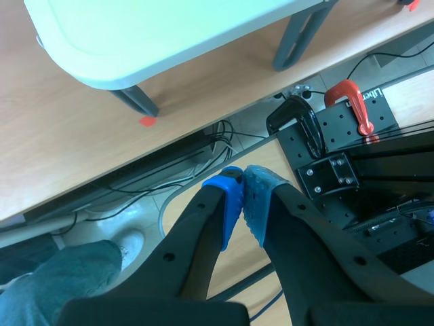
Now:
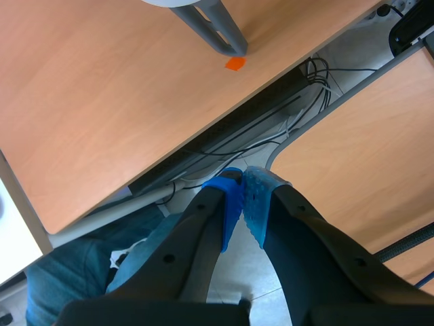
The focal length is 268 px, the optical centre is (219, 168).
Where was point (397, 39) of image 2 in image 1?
[270, 125]
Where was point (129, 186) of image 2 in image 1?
[25, 213]
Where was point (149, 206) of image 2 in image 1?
[43, 236]
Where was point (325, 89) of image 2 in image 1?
[228, 147]
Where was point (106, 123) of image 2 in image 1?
[13, 150]
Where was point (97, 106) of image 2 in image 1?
[7, 132]
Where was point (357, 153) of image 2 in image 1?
hidden
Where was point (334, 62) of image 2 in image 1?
[239, 126]
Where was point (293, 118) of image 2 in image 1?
[201, 166]
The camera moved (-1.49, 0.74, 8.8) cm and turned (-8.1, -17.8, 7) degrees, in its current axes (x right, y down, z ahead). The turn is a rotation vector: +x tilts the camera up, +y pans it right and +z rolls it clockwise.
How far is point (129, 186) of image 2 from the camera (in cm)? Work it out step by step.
Same point in image 1: (25, 213)
Lens distortion: small
With the camera's turn undone = (25, 213) rotated by (8.1, 17.8, -7) degrees = (137, 186)
Disparity in x = 137 − 129 = 8 px, too small to triangulate
Depth ≈ 61.1 cm
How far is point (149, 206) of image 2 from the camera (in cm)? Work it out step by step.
Same point in image 1: (43, 236)
Lens distortion: small
With the camera's turn undone = (43, 236) rotated by (8.1, 17.8, -7) degrees = (153, 204)
Disparity in x = 153 − 149 = 4 px, too small to triangulate
Depth ≈ 109.4 cm
